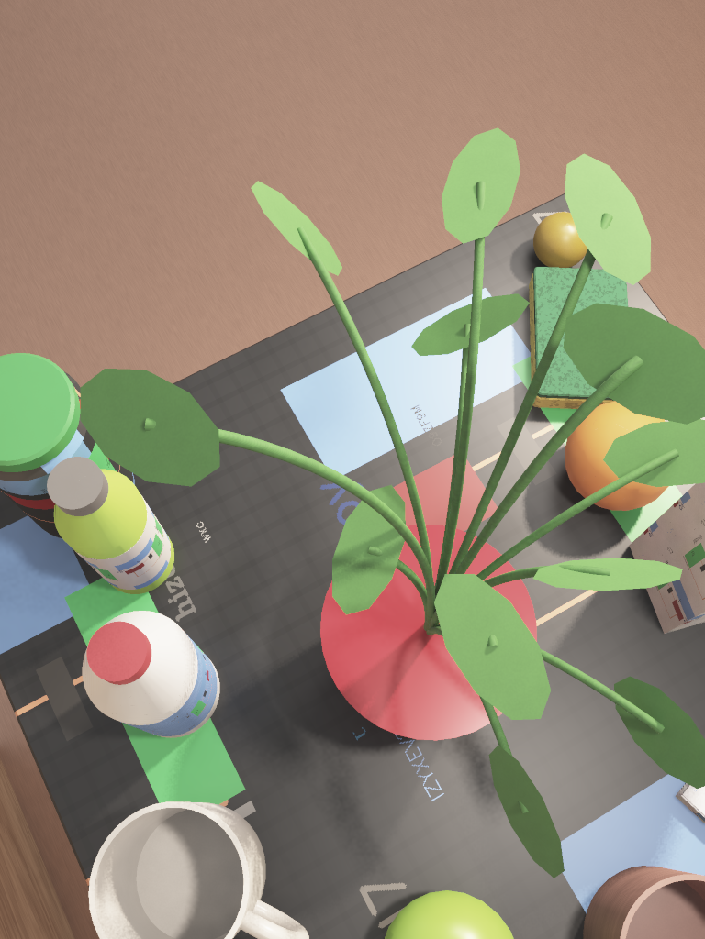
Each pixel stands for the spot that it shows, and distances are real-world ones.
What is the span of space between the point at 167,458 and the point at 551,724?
1.419 ft

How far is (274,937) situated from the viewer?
0.49 meters

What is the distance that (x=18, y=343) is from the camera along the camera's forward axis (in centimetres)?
164.0

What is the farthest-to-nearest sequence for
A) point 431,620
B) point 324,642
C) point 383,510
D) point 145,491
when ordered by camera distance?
point 145,491, point 324,642, point 431,620, point 383,510

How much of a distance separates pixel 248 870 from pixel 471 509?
0.29 metres

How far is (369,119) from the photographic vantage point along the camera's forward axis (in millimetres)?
1809

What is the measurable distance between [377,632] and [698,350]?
295 millimetres

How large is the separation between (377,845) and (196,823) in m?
0.12

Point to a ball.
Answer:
(558, 241)

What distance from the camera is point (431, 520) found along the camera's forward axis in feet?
2.19

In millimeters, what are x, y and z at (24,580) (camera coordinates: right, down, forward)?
(-228, 77, 650)

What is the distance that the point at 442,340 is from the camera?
1.448ft

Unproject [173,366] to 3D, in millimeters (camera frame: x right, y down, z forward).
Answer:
(-311, -179, 1627)

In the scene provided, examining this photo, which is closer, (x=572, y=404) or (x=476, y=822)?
(x=476, y=822)

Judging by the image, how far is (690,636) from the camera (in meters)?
0.64

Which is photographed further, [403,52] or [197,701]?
[403,52]

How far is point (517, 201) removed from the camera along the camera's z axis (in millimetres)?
1747

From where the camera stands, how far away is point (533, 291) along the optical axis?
708 mm
